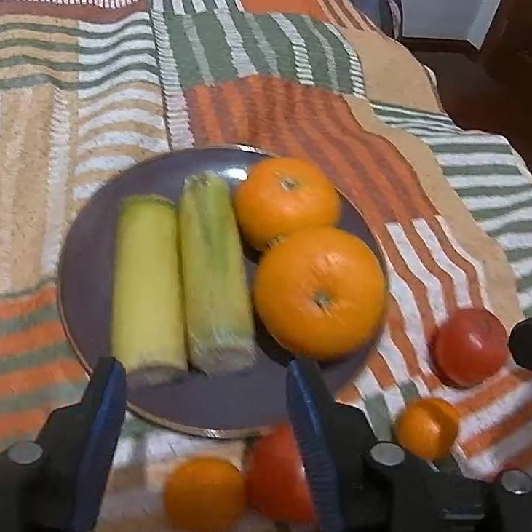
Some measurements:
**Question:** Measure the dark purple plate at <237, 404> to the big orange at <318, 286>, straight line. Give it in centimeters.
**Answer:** About 7.2 centimeters.

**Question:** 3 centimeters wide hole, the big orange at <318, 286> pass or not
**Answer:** No.

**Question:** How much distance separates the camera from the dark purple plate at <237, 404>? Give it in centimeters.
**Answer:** About 21.8 centimeters.

